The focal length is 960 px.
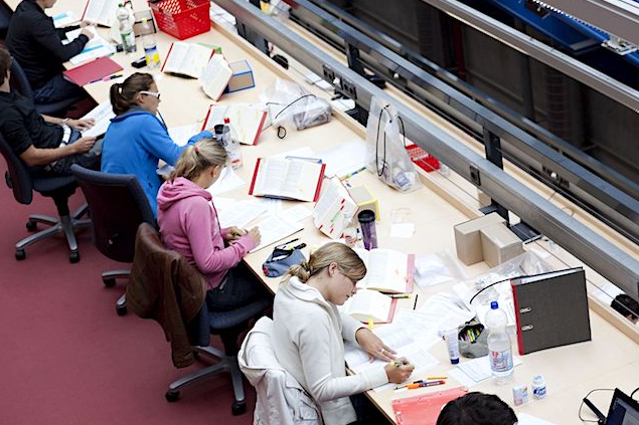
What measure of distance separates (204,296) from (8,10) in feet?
14.1

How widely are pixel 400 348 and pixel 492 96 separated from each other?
11.8ft

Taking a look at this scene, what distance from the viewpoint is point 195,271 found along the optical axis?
3.98 metres

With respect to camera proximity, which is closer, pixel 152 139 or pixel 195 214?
pixel 195 214

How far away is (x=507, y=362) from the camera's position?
129 inches

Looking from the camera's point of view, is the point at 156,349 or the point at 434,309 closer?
the point at 434,309

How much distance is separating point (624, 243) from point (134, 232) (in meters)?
2.29

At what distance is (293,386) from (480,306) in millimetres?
788

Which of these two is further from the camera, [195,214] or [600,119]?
[600,119]

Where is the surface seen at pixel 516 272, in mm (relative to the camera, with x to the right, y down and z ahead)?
(770, 236, 3770)

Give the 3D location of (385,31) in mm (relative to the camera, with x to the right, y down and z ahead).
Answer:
(558, -1522, 8103)

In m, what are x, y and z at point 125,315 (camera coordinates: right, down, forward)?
(-1.04, 0.56, 5.18)

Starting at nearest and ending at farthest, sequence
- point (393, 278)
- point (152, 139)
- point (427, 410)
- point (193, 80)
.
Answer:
1. point (427, 410)
2. point (393, 278)
3. point (152, 139)
4. point (193, 80)

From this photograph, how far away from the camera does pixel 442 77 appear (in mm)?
5662

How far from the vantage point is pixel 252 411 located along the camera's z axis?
4.41m

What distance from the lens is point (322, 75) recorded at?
536 cm

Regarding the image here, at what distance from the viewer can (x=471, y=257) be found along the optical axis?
3.89m

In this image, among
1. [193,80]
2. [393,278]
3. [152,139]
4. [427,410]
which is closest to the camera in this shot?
[427,410]

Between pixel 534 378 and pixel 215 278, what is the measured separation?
1554 mm

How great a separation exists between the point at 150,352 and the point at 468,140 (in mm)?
1990

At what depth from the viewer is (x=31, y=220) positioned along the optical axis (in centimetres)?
594

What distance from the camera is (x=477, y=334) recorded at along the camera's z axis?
3.48 meters

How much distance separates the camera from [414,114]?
4.68 meters
